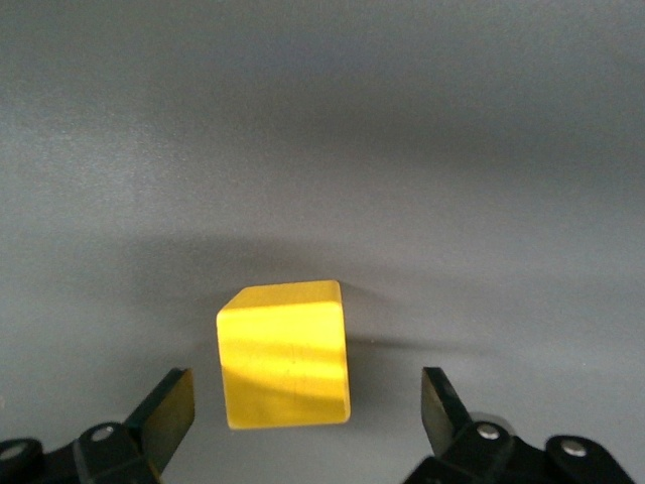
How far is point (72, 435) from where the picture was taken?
20.8cm

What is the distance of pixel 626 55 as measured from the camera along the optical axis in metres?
0.194

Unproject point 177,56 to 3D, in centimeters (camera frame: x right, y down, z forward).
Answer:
(-7.3, -9.2, 19.2)

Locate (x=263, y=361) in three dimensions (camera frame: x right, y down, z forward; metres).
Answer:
(-0.024, 0.046, 0.152)

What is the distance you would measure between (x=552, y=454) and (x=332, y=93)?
169mm

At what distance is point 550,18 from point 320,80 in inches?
4.65

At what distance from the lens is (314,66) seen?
0.193 m

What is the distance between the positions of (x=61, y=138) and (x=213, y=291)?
10.8 centimetres

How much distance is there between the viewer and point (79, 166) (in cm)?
19.6

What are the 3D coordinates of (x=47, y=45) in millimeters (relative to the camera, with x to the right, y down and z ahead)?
(-137, -98, 191)

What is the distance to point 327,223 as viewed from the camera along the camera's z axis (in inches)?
7.83

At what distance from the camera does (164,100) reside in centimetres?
19.3

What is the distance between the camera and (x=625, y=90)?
195 millimetres

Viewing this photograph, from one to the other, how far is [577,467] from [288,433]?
0.496ft

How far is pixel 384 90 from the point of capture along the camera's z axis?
194mm

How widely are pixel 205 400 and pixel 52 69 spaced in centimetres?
18.5

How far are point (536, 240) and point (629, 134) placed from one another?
7.1 cm

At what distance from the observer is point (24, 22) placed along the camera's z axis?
19.0 centimetres
